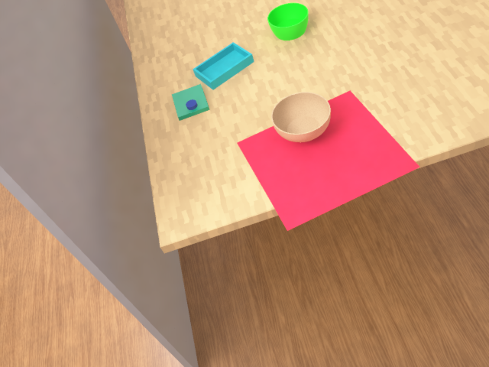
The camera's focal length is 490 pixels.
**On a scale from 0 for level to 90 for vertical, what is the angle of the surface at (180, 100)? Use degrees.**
About 0°

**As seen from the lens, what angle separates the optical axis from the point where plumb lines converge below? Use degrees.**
About 40°

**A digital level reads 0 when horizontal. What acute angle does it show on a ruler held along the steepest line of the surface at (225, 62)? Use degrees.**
About 0°

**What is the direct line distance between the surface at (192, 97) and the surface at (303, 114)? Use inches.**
About 12 in

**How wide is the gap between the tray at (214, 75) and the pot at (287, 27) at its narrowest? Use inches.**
About 4 in

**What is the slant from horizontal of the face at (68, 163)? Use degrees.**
About 90°

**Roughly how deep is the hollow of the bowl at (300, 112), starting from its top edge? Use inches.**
About 2 in

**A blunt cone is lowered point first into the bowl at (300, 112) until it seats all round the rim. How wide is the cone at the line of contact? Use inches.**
About 5 in

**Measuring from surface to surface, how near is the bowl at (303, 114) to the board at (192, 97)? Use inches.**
About 8 in

